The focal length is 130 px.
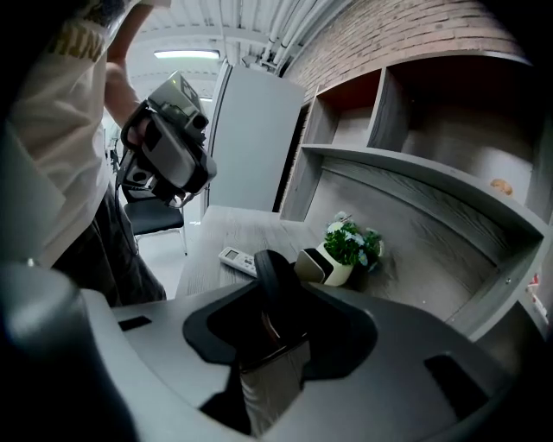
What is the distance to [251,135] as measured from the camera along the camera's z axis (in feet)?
2.405

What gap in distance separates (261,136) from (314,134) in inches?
17.24

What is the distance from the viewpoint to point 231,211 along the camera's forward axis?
22.27 inches

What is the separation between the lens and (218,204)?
0.900 m

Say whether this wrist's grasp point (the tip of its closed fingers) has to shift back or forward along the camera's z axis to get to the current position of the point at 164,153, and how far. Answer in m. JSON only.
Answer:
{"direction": "back", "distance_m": 0.026}

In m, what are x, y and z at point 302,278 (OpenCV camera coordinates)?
(0.029, 0.073, 0.153)

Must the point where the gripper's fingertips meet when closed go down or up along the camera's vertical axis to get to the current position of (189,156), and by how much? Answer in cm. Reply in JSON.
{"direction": "up", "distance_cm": 10.5}

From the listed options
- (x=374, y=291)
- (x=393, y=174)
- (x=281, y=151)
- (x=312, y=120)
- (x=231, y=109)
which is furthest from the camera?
(x=281, y=151)

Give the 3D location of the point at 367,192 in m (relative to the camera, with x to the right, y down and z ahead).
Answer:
(0.256, -0.080, 0.335)

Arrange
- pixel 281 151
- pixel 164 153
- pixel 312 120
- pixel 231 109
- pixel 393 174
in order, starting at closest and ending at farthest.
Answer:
1. pixel 164 153
2. pixel 393 174
3. pixel 312 120
4. pixel 231 109
5. pixel 281 151

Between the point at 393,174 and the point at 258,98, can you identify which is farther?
the point at 258,98

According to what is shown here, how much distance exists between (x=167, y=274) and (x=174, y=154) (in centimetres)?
124.1

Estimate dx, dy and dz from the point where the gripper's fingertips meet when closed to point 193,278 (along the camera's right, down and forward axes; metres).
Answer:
(-0.185, 0.078, 0.139)

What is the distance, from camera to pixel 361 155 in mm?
248

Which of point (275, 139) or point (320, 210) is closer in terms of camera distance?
point (320, 210)

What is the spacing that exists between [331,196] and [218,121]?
0.778 metres

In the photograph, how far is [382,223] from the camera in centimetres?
28.8

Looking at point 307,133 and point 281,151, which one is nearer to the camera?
point 307,133

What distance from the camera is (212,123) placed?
2.081 feet

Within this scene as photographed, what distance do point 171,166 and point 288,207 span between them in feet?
1.718

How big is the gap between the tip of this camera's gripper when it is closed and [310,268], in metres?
0.055

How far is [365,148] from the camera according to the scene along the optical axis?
20.8 centimetres

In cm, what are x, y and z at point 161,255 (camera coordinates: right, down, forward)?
(-111.1, 33.4, 95.8)

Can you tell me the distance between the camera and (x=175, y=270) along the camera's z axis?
2.956 ft

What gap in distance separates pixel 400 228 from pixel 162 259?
1.553 m

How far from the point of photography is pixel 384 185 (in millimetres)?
269

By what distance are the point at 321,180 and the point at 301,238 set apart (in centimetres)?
26.7
